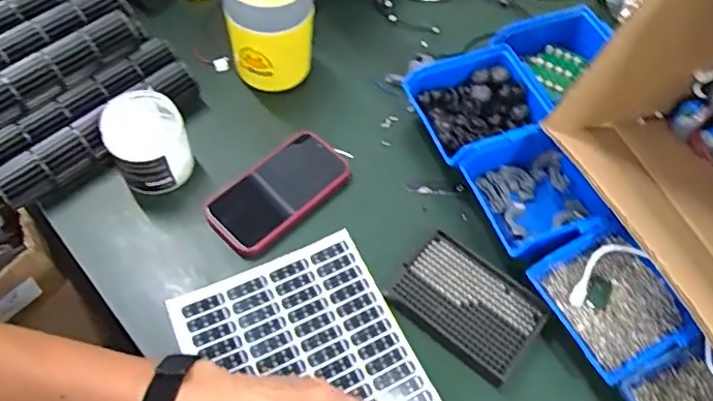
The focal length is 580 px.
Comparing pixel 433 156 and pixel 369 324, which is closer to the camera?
pixel 369 324

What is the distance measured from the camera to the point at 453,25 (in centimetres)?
77.8

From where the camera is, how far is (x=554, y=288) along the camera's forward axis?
21.55 inches

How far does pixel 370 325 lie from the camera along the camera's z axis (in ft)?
1.776

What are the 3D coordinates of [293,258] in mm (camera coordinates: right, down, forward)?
(-63, 58, 577)

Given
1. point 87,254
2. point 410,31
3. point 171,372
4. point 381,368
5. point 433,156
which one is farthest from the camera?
point 410,31

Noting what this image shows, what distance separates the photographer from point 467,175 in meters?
0.603

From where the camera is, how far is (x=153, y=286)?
0.562 m

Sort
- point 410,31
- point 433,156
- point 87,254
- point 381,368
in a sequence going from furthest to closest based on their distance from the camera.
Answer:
1. point 410,31
2. point 433,156
3. point 87,254
4. point 381,368

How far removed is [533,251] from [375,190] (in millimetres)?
177

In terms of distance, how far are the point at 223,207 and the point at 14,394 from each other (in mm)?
255

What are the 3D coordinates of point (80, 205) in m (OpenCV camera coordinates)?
(-0.289, 0.005, 0.602)

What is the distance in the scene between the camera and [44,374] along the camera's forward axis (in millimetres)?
411

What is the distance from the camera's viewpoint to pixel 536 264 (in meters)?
0.532

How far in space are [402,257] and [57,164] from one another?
14.47 inches

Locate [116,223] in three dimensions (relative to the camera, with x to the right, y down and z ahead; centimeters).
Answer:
(-24.8, 2.4, 59.4)

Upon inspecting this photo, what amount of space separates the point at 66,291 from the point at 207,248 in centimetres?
43.4

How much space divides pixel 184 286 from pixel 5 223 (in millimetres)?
914

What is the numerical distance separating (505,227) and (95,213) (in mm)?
426

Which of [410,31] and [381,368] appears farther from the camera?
[410,31]

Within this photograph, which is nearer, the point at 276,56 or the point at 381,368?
the point at 381,368

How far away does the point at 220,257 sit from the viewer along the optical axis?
57.4 centimetres

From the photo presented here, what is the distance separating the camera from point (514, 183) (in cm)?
62.2
